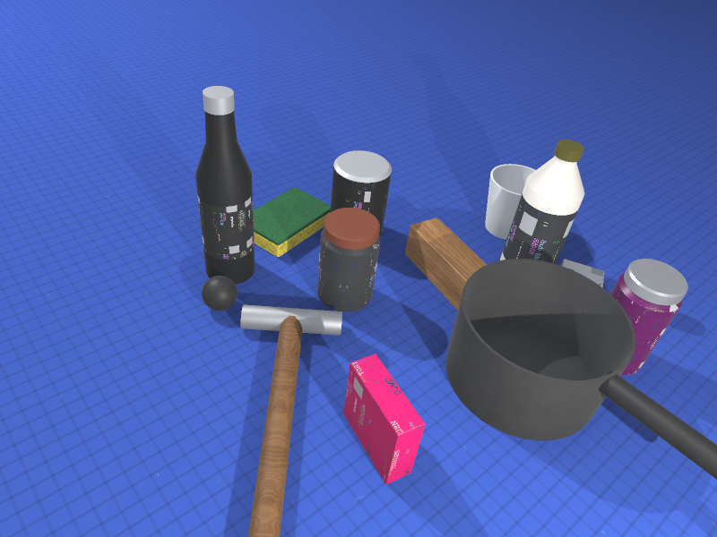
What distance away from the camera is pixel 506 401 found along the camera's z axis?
21.10 inches

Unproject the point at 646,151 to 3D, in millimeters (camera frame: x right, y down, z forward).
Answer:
(540, -219, 1065)

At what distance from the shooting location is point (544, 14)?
1687mm

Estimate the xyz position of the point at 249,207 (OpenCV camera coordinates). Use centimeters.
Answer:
(-12.2, -6.9, 63.7)

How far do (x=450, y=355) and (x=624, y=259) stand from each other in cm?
35.7

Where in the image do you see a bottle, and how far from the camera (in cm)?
(547, 207), 67.1 cm

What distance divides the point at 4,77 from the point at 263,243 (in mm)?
693

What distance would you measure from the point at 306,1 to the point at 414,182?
36.38 inches

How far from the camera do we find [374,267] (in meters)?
0.640

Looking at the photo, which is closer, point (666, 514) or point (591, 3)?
point (666, 514)

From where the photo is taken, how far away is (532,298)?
0.656 meters

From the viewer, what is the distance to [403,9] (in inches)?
62.85

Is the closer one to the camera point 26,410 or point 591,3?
point 26,410

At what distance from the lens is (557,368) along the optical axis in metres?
0.630

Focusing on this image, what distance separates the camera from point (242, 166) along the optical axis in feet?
1.981

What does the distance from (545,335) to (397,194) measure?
1.062 ft

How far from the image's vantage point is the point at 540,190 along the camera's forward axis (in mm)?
669

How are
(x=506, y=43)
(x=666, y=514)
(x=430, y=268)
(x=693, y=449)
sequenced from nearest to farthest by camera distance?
(x=693, y=449)
(x=666, y=514)
(x=430, y=268)
(x=506, y=43)

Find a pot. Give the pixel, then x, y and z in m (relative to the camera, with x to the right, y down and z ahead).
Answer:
[556, 344], at (0.229, 0.088, 0.658)

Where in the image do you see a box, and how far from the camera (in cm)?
(382, 418), 47.9 cm

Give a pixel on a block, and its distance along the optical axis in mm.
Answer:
(442, 258), 689 mm
